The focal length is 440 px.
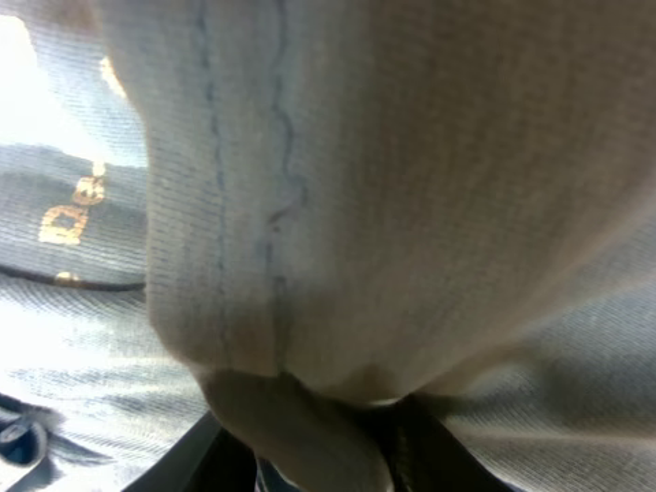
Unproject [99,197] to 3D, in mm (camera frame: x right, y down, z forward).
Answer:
(-40, -8, 76)

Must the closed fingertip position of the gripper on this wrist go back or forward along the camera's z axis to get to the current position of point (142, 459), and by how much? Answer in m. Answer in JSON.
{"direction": "forward", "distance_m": 0.020}

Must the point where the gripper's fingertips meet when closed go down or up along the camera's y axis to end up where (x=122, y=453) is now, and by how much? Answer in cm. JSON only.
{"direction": "down", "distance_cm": 2.0}

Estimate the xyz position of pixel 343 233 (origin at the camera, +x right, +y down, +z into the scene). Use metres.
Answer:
(0.002, -0.002, 0.063)

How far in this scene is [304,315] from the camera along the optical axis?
69mm

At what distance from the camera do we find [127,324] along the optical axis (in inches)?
2.98

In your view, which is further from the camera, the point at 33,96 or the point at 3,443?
the point at 3,443

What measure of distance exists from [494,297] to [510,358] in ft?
0.058

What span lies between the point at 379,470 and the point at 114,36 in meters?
0.080

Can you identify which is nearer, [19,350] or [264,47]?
[264,47]

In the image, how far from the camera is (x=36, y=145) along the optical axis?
0.255 feet

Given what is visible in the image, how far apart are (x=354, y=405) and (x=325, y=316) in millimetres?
22

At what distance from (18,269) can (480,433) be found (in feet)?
0.291

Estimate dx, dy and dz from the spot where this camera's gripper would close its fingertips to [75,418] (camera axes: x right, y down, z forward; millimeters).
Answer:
(-56, 5, 5)

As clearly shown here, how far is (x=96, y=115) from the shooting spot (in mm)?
68

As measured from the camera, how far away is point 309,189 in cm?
6.0

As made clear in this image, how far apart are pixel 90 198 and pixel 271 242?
1.41 inches

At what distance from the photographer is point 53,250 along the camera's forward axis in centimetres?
7.3

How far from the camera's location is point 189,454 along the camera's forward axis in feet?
0.203

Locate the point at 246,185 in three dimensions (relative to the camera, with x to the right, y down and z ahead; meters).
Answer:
(-0.011, -0.008, 0.061)

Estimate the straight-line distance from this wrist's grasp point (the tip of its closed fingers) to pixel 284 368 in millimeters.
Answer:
25

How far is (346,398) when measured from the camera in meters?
0.079

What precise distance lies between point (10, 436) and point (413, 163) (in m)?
0.098

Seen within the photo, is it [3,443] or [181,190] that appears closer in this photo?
[181,190]

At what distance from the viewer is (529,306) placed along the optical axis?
0.070m
